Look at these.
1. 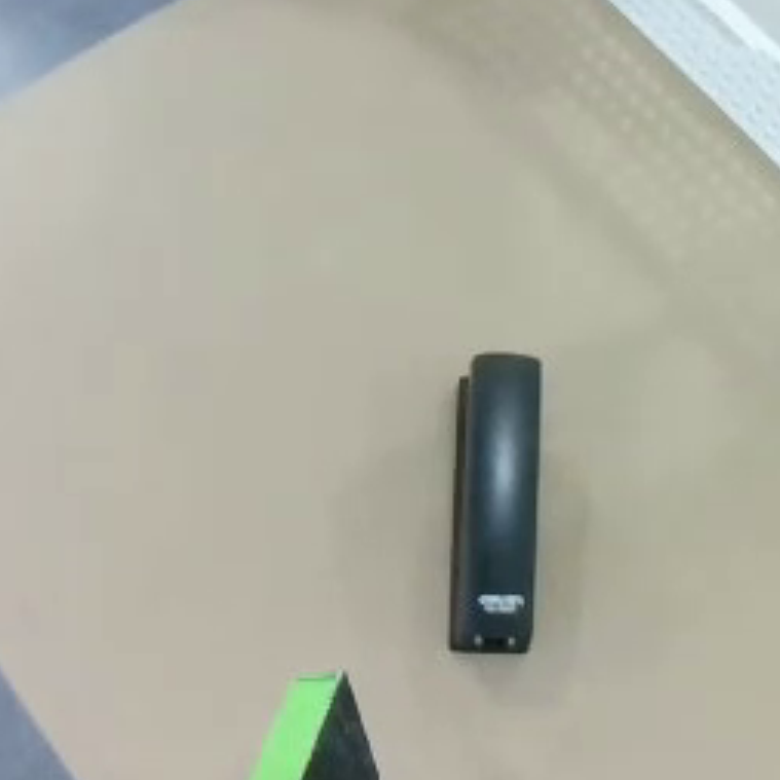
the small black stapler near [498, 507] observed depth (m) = 0.421
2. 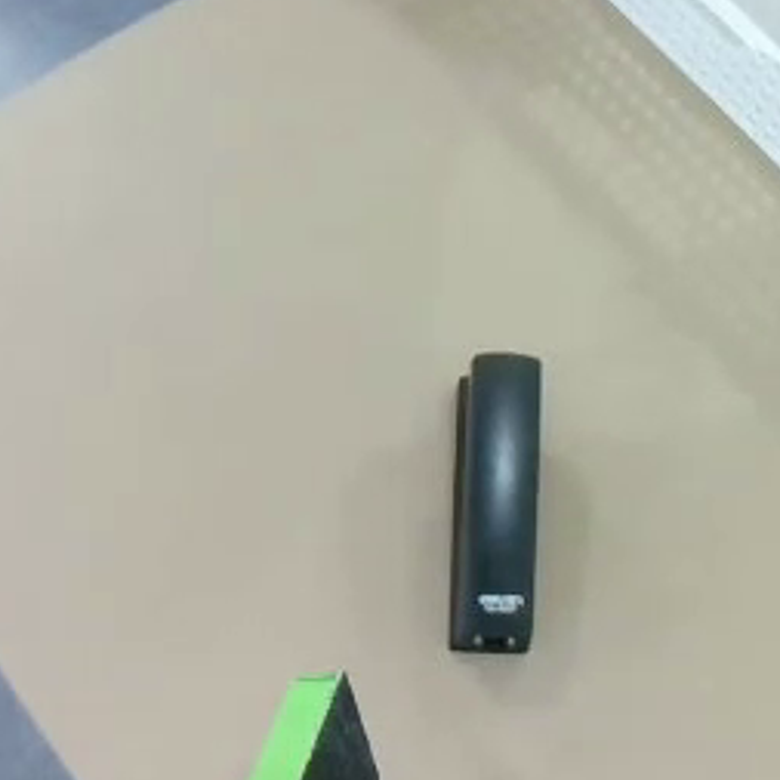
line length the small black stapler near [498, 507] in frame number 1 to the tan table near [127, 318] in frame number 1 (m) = 0.193
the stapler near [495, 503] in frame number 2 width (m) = 0.033
